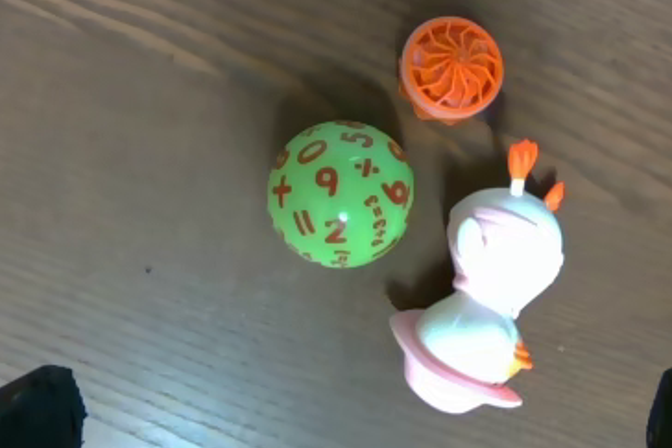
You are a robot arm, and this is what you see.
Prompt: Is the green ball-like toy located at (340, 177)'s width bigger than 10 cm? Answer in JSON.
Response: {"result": false}

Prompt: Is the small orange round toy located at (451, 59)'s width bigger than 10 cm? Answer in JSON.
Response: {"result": false}

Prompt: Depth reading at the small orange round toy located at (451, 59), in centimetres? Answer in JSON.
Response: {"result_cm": 29.6}

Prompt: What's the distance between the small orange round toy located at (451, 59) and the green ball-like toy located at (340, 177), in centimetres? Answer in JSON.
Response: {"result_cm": 9.7}

